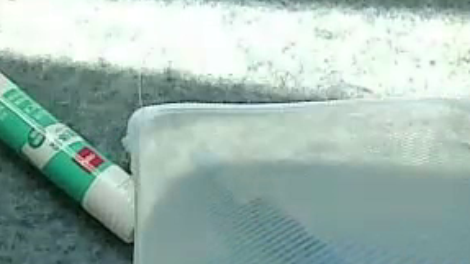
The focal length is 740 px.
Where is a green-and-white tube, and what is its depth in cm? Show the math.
Pixel: (49, 151)
Endpoints: (42, 173), (75, 131)
Apparent size = √((75 - 42)² + (173 - 131)²) = 53 px
Real size ≈ 1.9 cm
Distance from the camera = focal length × real size / apparent size = 740 × 1.9 / 53 = 26.5 cm
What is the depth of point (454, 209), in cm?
21.6
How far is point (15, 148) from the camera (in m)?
0.268
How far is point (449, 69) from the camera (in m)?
0.278
